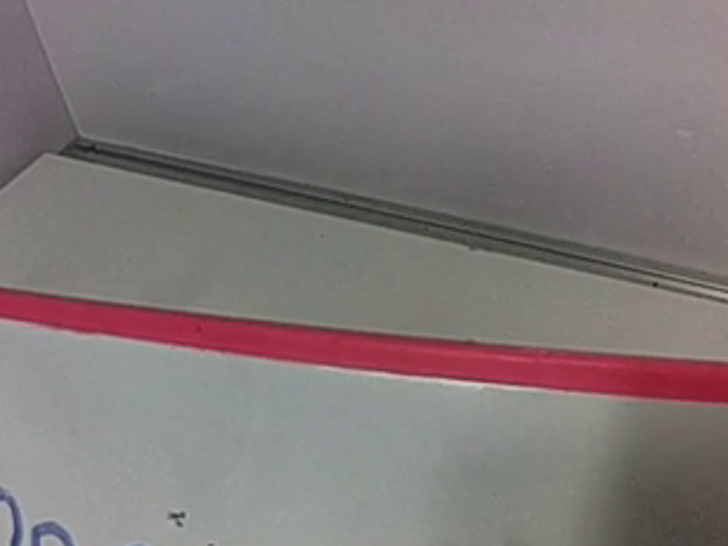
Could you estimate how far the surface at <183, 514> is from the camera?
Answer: 0.158 m
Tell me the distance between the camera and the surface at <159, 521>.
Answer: 0.161 m
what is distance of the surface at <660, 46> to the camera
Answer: 0.442 m
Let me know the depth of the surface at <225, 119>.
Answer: 0.703 m
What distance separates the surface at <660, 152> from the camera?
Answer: 0.489 m
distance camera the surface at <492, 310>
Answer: 0.511 m
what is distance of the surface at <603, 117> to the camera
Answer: 0.495 m
